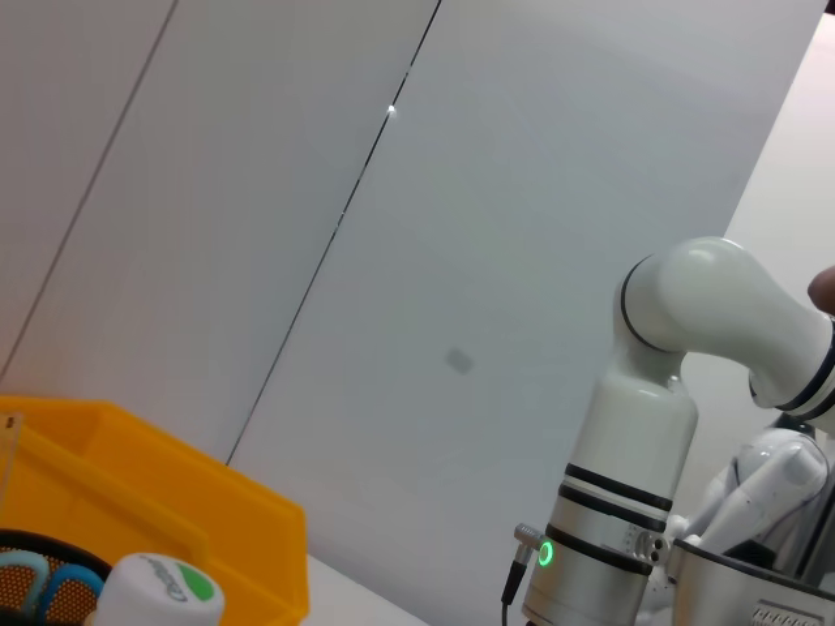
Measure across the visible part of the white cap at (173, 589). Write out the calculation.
True size ≈ 3.1 cm
Edges: (103, 589), (221, 589)
Apparent size = 221 − 103 = 118 px
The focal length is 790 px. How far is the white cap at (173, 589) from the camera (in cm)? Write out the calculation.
Distance = focal length × true size ÷ apparent size = 790 × 3.1 ÷ 118 = 20.8 cm
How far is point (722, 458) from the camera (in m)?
2.39
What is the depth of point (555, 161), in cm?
89.1
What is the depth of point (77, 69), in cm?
49.6
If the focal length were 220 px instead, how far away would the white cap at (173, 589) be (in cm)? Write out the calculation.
Distance = focal length × true size ÷ apparent size = 220 × 3.1 ÷ 118 = 5.8 cm
